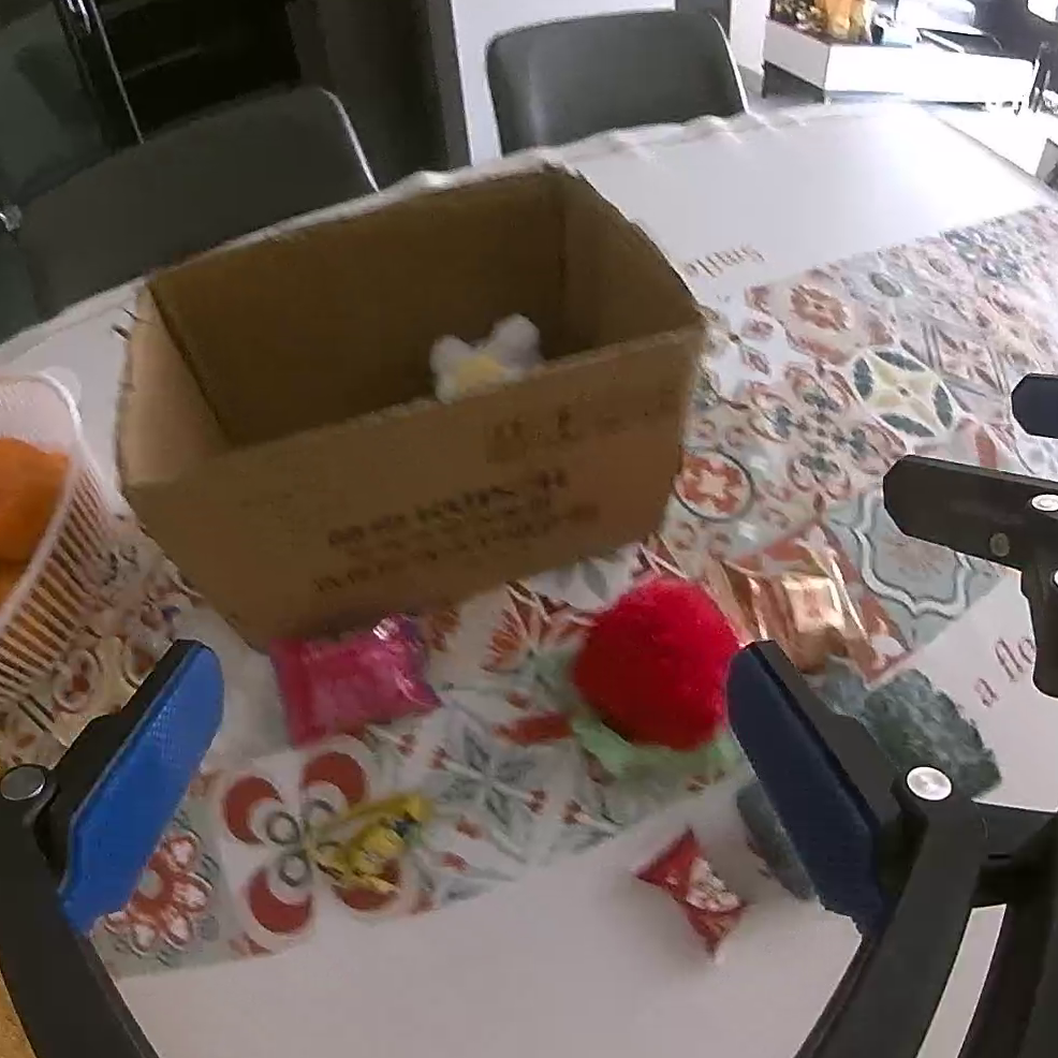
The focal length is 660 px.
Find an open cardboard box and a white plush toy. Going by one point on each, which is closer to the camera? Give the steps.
Open cardboard box: at (419, 424), depth ≈ 22.8 cm
White plush toy: at (488, 359), depth ≈ 34.4 cm
Comparison: 22.8 < 34.4
Closer: open cardboard box
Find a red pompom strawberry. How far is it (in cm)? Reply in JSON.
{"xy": [655, 676], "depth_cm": 24.9}
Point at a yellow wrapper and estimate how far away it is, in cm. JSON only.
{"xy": [365, 842], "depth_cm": 25.0}
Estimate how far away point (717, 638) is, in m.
0.256
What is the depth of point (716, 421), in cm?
40.2
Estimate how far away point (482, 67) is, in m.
1.308
